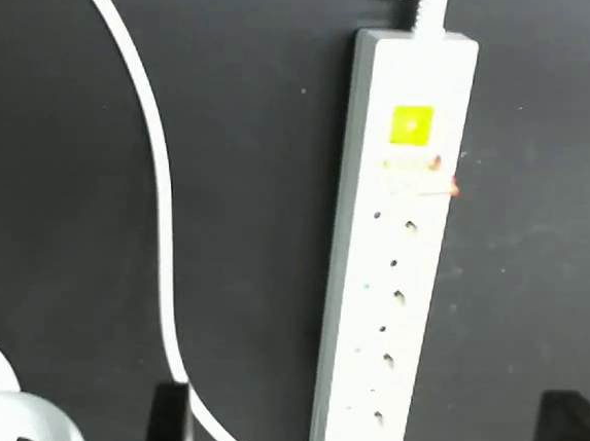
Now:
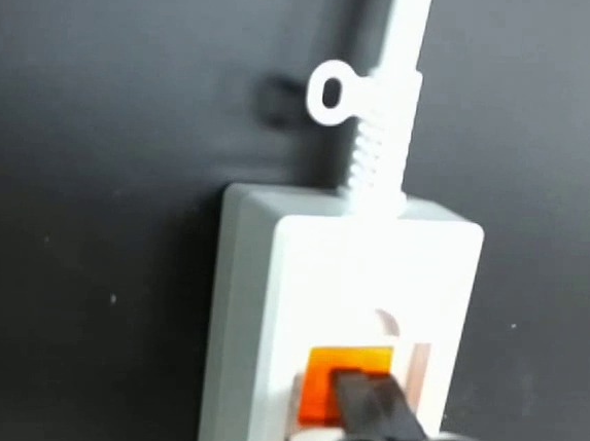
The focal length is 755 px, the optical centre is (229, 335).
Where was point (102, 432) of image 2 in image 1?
[294, 161]
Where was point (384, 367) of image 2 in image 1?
[431, 115]
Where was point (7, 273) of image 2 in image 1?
[253, 77]
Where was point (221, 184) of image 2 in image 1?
[355, 29]
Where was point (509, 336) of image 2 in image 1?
[518, 113]
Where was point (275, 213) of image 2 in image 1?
[379, 39]
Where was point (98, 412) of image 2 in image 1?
[292, 150]
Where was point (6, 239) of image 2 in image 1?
[254, 59]
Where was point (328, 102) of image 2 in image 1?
out of view
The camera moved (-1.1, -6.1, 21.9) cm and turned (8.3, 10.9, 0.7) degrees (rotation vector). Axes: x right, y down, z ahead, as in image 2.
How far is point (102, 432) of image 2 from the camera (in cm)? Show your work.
In image 1: (294, 161)
Lens distortion: small
Without the rotation = (294, 161) rotated by (-8.3, -10.9, -0.7) degrees = (148, 273)
Disparity in y = 273 - 432 = -159 px
Pixels from centre = 273 - 335 = -62 px
Depth = (focal length * move down - pixels from centre * move ahead) / disparity = (755 * (-6.1) - (-62) * 21.9) / (-159) = (-4605.5 - (-1357.8)) / (-159) = -3247.7 / (-159) = 20.4 cm
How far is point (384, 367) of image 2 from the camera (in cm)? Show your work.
In image 1: (431, 115)
Lens distortion: small
Without the rotation = (431, 115) rotated by (-8.3, -10.9, -0.7) degrees = (277, 233)
Disparity in y = 233 - 367 = -134 px
Pixels from centre = 233 - 335 = -102 px
Depth = (focal length * move down - pixels from centre * move ahead) / disparity = (755 * (-6.1) - (-102) * 21.9) / (-134) = (-4605.5 - (-2233.8)) / (-134) = -2371.7 / (-134) = 17.7 cm
